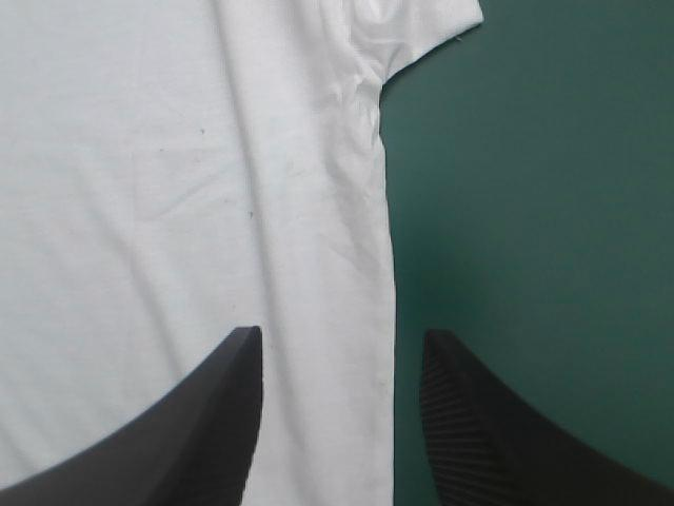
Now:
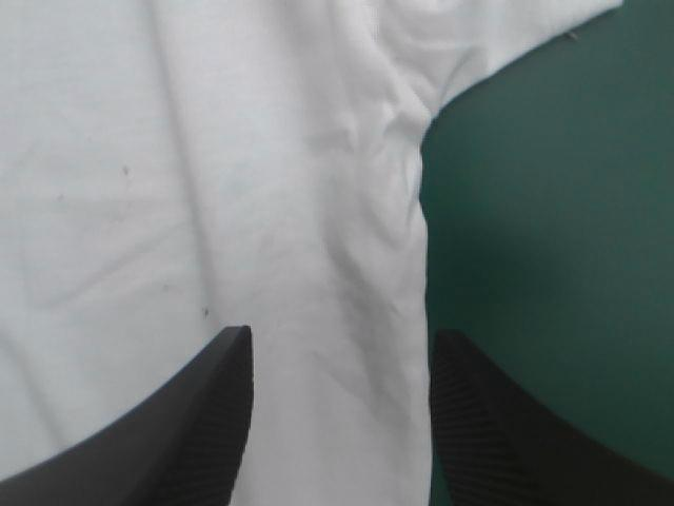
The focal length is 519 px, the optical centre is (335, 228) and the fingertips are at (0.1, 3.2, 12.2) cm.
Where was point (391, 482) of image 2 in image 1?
[370, 311]
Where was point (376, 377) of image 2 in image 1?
[358, 241]
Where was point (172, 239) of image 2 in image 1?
[230, 171]
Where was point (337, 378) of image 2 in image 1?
[334, 248]
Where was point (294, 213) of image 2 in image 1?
[305, 148]
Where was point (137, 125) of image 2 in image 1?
[210, 103]
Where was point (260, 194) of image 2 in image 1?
[285, 137]
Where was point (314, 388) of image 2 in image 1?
[320, 256]
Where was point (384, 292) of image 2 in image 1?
[360, 188]
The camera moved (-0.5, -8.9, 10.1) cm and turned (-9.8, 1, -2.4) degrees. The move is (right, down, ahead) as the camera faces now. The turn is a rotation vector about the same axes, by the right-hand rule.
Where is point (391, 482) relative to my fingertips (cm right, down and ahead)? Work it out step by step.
Match in image 1: (370, 311)
Lens distortion: small
Corrected for the turn = (370, 311) rotated by (9.8, -1, 2.4) degrees = (359, 223)
Shift in y = 223 - 482 = -259 px
Pixels from centre = 223 - 228 = -5 px
Depth = (focal length * move down - pixels from centre * move ahead) / shift = (519 * (-8.9) - (-5) * 10.1) / (-259) = (-4619.1 - (-50.5)) / (-259) = -4568.6 / (-259) = 17.6 cm
Right of the camera = (x - centre x) * depth / focal length = (391 - 335) * 17.6 / 519 = 1.9 cm
Down from the camera = (y - centre y) * depth / focal length = (482 - 228) * 17.6 / 519 = 8.6 cm
Offset = (right, down, depth) - fingertips = (1.9, 8.6, 17.6) - (0.1, 3.2, 12.2) = (1.8, 5.4, 5.4) cm
Between the fingers? no
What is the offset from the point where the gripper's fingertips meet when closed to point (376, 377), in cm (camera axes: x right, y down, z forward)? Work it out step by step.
Match in image 1: (358, 241)
Lens distortion: small
Corrected for the turn = (358, 241) rotated by (9.8, -1, 2.4) degrees = (350, 153)
Shift in y = 153 - 377 = -224 px
Pixels from centre = 153 - 228 = -75 px
Depth = (focal length * move down - pixels from centre * move ahead) / shift = (519 * (-8.9) - (-75) * 10.1) / (-224) = (-4619.1 - (-757.5)) / (-224) = -3861.6 / (-224) = 17.2 cm
Right of the camera = (x - centre x) * depth / focal length = (376 - 335) * 17.2 / 519 = 1.4 cm
Down from the camera = (y - centre y) * depth / focal length = (377 - 228) * 17.2 / 519 = 4.9 cm
Offset = (right, down, depth) - fingertips = (1.4, 4.9, 17.2) - (0.1, 3.2, 12.2) = (1.3, 1.7, 5.0) cm
Between the fingers? no
